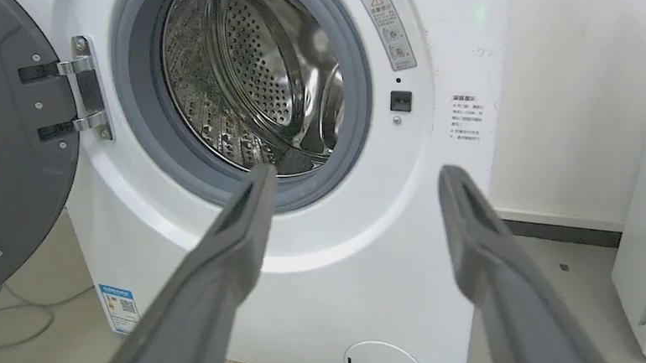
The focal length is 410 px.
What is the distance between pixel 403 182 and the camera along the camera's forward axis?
0.462m

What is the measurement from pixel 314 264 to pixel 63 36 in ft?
1.397

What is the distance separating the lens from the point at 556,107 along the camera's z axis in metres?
0.809

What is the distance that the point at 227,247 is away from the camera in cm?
8.7

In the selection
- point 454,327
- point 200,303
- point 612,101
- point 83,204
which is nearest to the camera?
point 200,303

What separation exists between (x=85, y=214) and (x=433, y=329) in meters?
0.526

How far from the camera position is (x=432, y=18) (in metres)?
0.357

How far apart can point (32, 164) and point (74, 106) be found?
0.085 m

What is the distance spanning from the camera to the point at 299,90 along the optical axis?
0.856 metres

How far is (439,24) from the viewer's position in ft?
1.173

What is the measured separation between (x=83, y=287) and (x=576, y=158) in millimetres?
1099

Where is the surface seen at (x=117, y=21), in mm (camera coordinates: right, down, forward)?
(-244, -192, 493)

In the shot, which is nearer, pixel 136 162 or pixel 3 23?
pixel 3 23

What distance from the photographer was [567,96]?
79.3 cm

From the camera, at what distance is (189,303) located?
2.98 inches

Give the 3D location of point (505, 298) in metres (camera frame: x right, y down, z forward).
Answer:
(0.032, 0.020, 0.071)

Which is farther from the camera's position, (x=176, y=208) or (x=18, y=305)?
(x=18, y=305)

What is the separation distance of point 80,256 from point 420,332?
0.871m

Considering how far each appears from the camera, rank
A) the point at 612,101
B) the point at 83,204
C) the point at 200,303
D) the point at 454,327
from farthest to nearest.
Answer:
1. the point at 612,101
2. the point at 83,204
3. the point at 454,327
4. the point at 200,303

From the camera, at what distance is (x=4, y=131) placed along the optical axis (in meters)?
0.478

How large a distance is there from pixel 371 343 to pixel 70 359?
0.552 meters

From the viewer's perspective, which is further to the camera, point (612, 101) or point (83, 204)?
point (612, 101)

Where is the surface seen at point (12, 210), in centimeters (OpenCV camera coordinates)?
(-37.2, 3.5, 51.3)
